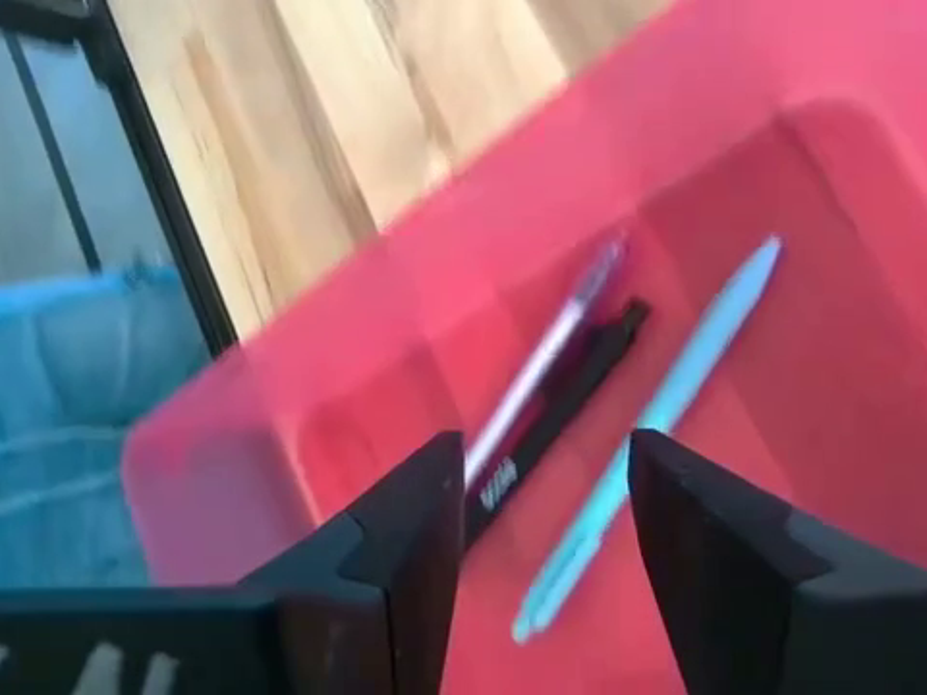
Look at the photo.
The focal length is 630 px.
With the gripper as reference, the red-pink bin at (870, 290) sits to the right.
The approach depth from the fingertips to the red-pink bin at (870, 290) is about 5.1 cm.
